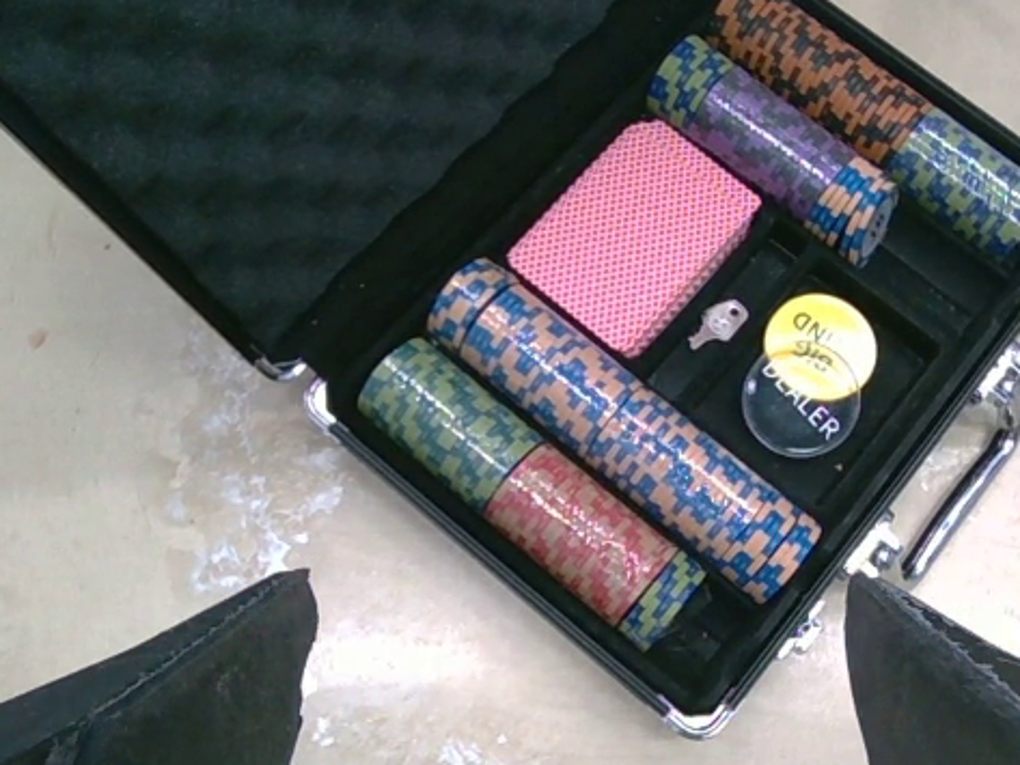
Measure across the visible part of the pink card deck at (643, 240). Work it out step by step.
Real size ≈ 7.2 cm
Opposite edges: (574, 179), (697, 287)
Size in pixels = sqrt((697 - 574)^2 + (287 - 179)^2) = 164 px
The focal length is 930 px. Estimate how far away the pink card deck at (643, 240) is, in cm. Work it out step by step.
Distance from the camera = focal length * real size / size in pixels = 930 * 7.2 / 164 = 40.8 cm
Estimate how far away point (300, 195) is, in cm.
33.9
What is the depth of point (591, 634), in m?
0.35
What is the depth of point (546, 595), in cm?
35.0
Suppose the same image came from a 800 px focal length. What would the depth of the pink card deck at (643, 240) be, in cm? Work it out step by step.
Distance from the camera = focal length * real size / size in pixels = 800 * 7.2 / 164 = 35.1 cm
